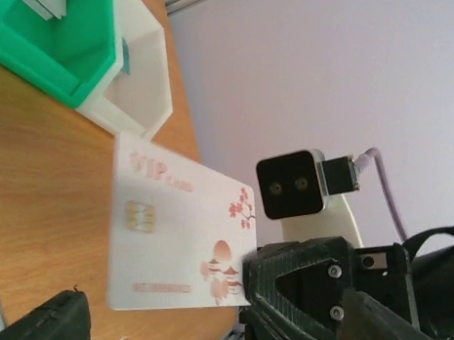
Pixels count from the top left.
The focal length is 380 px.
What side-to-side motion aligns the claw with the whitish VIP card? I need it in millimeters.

The lateral move that lines the hand up with the whitish VIP card is 11 mm to the left.

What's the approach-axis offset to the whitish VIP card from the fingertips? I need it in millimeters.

Projected onto the approach axis, the distance from the fingertips to the whitish VIP card comes to 41 mm.

